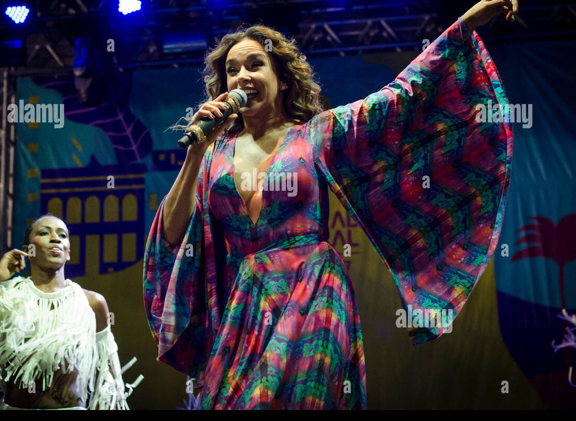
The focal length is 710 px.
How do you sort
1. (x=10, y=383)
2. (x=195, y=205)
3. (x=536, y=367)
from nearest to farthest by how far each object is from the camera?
(x=195, y=205) → (x=10, y=383) → (x=536, y=367)

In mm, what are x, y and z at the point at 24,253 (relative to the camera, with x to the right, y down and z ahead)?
(-1634, 264, 4365)

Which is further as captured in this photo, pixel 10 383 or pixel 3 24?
pixel 3 24

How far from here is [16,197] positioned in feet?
22.0

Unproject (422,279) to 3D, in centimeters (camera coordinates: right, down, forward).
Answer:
(47, 24, 248)

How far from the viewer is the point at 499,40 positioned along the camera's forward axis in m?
6.52

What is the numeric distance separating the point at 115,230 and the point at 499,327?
11.6ft

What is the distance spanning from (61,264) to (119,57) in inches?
102

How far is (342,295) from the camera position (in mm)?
2251

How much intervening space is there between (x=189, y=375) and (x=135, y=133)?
454cm

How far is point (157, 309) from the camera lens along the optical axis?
2486mm

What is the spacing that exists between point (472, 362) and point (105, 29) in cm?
432

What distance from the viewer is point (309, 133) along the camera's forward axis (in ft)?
7.86

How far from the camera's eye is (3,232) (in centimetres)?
660

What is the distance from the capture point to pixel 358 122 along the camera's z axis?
2.40 metres

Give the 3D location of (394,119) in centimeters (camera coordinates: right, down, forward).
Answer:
(36, -31, 244)

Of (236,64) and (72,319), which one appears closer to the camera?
(236,64)

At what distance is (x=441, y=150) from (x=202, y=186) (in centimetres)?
86

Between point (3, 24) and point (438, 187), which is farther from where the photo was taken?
point (3, 24)

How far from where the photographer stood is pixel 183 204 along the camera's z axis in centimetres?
237

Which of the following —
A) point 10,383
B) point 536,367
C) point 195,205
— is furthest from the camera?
point 536,367

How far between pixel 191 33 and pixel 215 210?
426 cm

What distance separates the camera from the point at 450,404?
6.10 metres
